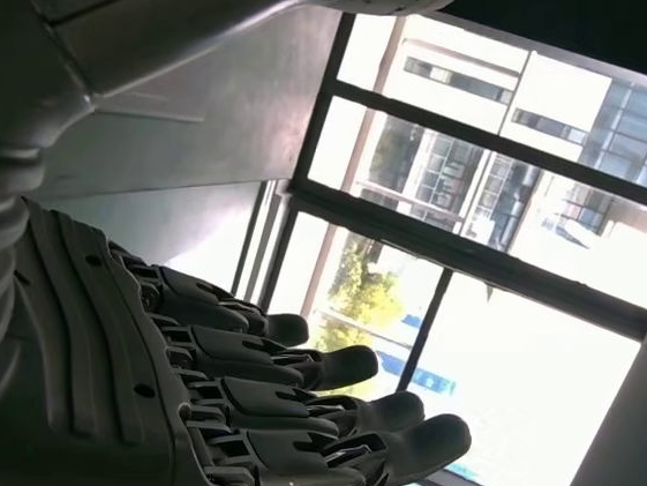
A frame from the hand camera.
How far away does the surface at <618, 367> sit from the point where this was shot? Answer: 2.62m.
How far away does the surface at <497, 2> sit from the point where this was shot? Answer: 0.36m.
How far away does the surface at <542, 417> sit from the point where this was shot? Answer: 2.80m.
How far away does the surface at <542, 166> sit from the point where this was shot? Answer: 2.70m.
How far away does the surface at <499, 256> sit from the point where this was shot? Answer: 2.78m.
